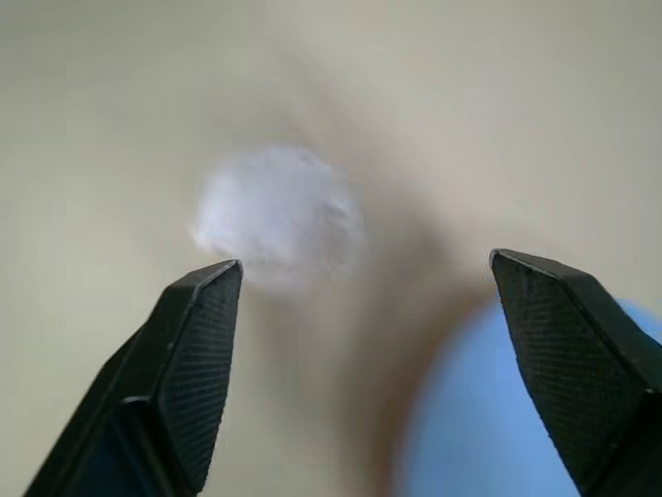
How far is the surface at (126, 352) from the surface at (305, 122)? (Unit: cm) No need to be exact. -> 15 centimeters
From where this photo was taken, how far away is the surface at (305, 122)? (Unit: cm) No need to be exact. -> 19 centimeters
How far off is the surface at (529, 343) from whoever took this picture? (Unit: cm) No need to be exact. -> 8 centimeters
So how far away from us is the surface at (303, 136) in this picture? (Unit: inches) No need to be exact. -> 7 inches
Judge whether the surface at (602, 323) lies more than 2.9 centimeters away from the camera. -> Yes
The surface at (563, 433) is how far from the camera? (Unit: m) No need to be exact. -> 0.07 meters
